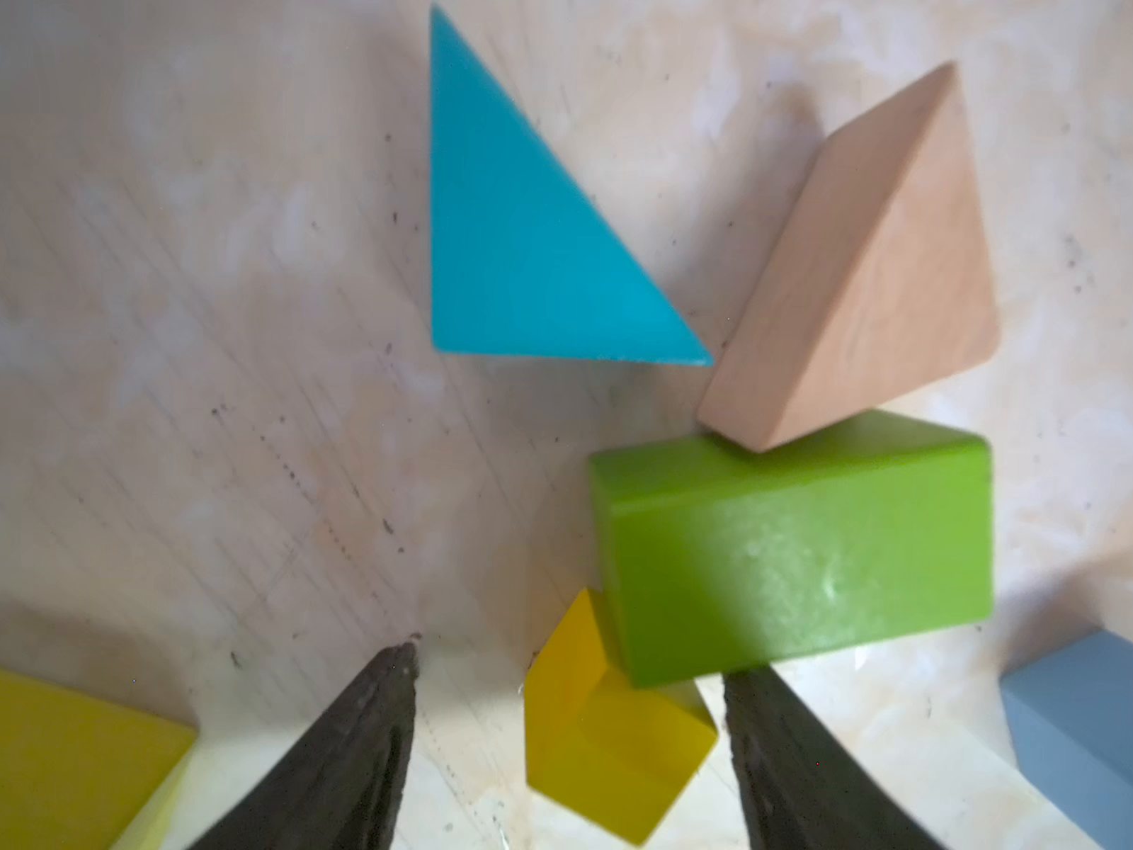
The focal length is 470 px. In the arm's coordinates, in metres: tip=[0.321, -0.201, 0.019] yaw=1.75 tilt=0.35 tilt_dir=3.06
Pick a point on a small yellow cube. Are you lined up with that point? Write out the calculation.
Small yellow cube: pixel (610, 735)
Going straight down, the gripper lands at: (559, 675)
Error right in the picture ≈ 0.006 m
Error up in the picture ≈ 0.002 m
Picture right, in the arm's axes = (cos(yaw), sin(yaw)) = (cos(1.75), sin(1.75)) = (-0.178, 0.984)
Picture up, in the arm's axes = (-sin(yaw), cos(yaw)) = (-0.984, -0.178)
Move = error right × picture right + error up × picture up = 0.006 × (-0.178, 0.984) + 0.002 × (-0.984, -0.178) = (-0.003, 0.006) m
Goal = tip + move = (0.321, -0.201) + (-0.003, 0.006) = (0.318, -0.195) m
Length of the move = √((-0.003)² + 0.006²) = 0.007 m
Lined up (within 0.02 m)? 0.007 < 0.02, so yes
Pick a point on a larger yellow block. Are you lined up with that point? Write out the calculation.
Larger yellow block: pixel (0, 735)
Going straight down, the gripper lands at: (559, 675)
Error right in the picture ≈ -0.099 m
Error up in the picture ≈ -0.002 m
Picture right, in the arm's axes = (cos(yaw), sin(yaw)) = (cos(1.75), sin(1.75)) = (-0.178, 0.984)
Picture up, in the arm's axes = (-sin(yaw), cos(yaw)) = (-0.984, -0.178)
Move = error right × picture right + error up × picture up = -0.099 × (-0.178, 0.984) + (-0.002) × (-0.984, -0.178) = (0.020, -0.097) m
Goal = tip + move = (0.321, -0.201) + (0.020, -0.097) = (0.341, -0.298) m
Length of the move = √(0.020² + (-0.097)²) = 0.099 m
Lined up (within 0.02 m)? 0.099 ≥ 0.02, so no
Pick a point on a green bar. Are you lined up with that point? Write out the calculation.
Green bar: pixel (795, 543)
Going straight down, the gripper lands at: (559, 675)
Error right in the picture ≈ 0.033 m
Error up in the picture ≈ 0.034 m
Picture right, in the arm's axes = (cos(yaw), sin(yaw)) = (cos(1.75), sin(1.75)) = (-0.178, 0.984)
Picture up, in the arm's axes = (-sin(yaw), cos(yaw)) = (-0.984, -0.178)
Move = error right × picture right + error up × picture up = 0.033 × (-0.178, 0.984) + 0.034 × (-0.984, -0.178) = (-0.039, 0.026) m
Goal = tip + move = (0.321, -0.201) + (-0.039, 0.026) = (0.282, -0.175) m
Length of the move = √((-0.039)² + 0.026²) = 0.047 m
Lined up (within 0.02 m)? 0.047 ≥ 0.02, so no
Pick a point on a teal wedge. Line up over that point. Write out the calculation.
Teal wedge: pixel (523, 244)
Going straight down, the gripper lands at: (559, 675)
Error right in the picture ≈ -0.007 m
Error up in the picture ≈ 0.073 m
Picture right, in the arm's axes = (cos(yaw), sin(yaw)) = (cos(1.75), sin(1.75)) = (-0.178, 0.984)
Picture up, in the arm's axes = (-sin(yaw), cos(yaw)) = (-0.984, -0.178)
Move = error right × picture right + error up × picture up = -0.007 × (-0.178, 0.984) + 0.073 × (-0.984, -0.178) = (-0.071, -0.020) m
Goal = tip + move = (0.321, -0.201) + (-0.071, -0.020) = (0.250, -0.221) m
Length of the move = √((-0.071)² + (-0.020)²) = 0.074 m
Lined up to begin with (within 0.02 m)? 0.074 ≥ 0.02, so no
